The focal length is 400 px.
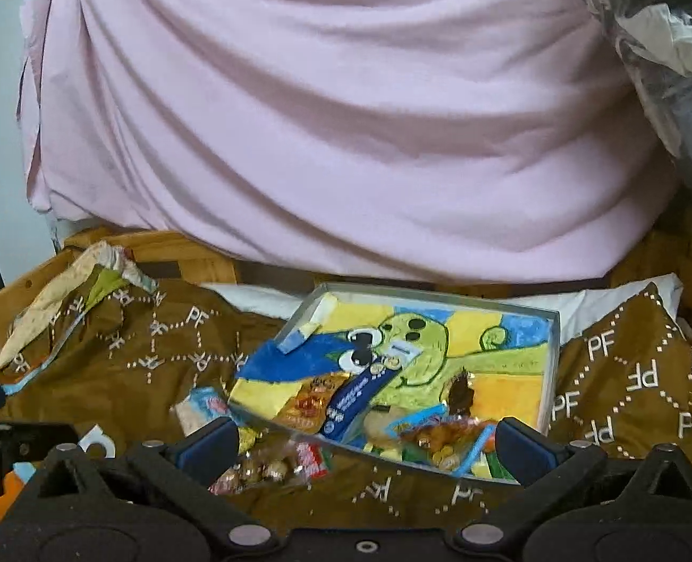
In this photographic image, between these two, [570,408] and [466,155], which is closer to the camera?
[570,408]

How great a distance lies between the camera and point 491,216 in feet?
1.66

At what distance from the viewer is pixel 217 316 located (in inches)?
22.94

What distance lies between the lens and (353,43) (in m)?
0.50

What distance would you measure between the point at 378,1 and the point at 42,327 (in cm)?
71.1

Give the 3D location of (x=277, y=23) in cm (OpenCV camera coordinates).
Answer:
(-10.8, -39.4, 50.7)

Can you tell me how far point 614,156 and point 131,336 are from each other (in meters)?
0.76

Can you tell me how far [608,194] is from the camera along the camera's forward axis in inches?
17.76

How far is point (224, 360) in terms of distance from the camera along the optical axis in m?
0.55

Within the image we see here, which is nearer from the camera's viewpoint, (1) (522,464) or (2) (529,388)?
(1) (522,464)

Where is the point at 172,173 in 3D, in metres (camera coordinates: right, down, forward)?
(-0.288, -0.185, 0.604)

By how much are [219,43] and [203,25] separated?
48 mm

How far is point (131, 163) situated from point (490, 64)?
63.0 centimetres

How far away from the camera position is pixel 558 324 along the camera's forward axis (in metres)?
0.43

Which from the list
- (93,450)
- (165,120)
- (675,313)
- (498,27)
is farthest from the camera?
(165,120)

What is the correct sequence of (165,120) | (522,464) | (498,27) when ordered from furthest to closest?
(165,120)
(498,27)
(522,464)

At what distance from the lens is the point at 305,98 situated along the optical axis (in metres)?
0.52

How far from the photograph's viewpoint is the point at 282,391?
485mm

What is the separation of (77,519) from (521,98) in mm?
570

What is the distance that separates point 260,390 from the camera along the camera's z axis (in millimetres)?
478

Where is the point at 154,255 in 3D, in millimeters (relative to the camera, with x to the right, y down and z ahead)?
(-363, -56, 694)

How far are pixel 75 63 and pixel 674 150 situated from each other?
3.135 ft
